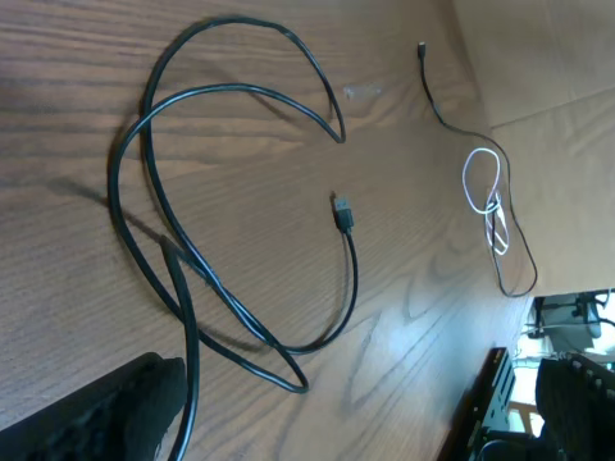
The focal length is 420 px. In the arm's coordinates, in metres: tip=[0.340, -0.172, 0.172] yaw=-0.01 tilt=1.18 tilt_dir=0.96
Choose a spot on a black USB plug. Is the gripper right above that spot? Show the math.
Black USB plug: at (342, 215)
Where the gripper would land: (48, 389)
Offset right in the picture ≈ 0.196 m
Offset up in the picture ≈ 0.165 m
Picture right, in the arm's axes = (cos(yaw), sin(yaw)) = (cos(-0.01), sin(-0.01)) = (1.000, -0.010)
Picture up, in the arm's axes = (-sin(yaw), cos(yaw)) = (0.010, 1.000)
Move = offset right · picture right + offset up · picture up = 0.196 · (1.000, -0.010) + 0.165 · (0.010, 1.000) = (0.198, 0.163) m
New position = tip + move = (0.340, -0.172) + (0.198, 0.163) = (0.538, -0.009) m
Distance to move = √(0.198² + 0.163²) = 0.256 m
Lined up (within 0.02 m)? 0.256 ≥ 0.02, so no
